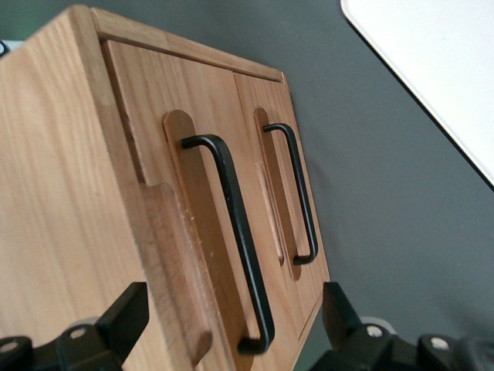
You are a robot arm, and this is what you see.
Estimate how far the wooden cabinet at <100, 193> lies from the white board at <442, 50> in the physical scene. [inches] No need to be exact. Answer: I get 16 inches.
